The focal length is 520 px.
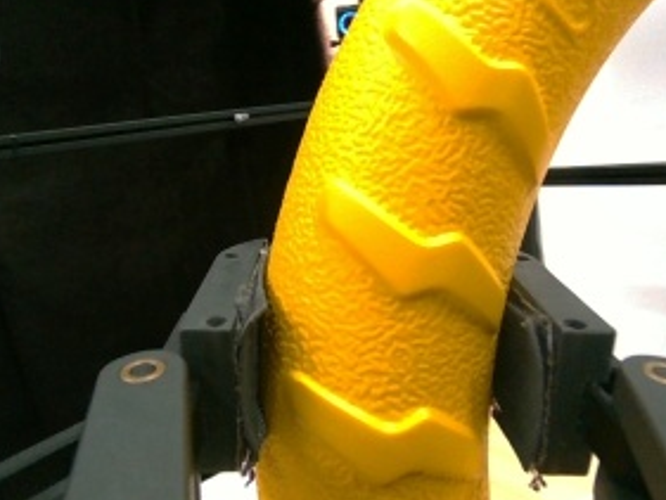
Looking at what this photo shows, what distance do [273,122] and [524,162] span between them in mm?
1144

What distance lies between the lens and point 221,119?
1.084 m

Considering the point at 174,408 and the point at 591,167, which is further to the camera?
the point at 591,167

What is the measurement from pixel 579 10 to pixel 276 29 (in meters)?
1.289

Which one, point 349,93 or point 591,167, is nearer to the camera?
point 349,93

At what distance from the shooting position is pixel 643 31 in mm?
1376

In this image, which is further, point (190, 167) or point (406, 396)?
point (190, 167)

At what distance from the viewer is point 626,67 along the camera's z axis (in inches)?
56.14

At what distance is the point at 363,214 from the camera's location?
0.075 meters

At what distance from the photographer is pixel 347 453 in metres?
0.079

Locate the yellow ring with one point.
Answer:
(396, 264)

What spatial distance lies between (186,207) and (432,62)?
1151 mm

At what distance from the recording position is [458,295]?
76 millimetres

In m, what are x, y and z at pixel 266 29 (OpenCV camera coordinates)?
(-0.159, -0.528, 1.232)

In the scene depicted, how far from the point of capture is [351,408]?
0.078 meters

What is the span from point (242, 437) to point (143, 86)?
3.684 ft

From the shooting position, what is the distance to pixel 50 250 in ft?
3.314

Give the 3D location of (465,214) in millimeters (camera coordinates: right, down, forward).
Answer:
(19, -5, 74)
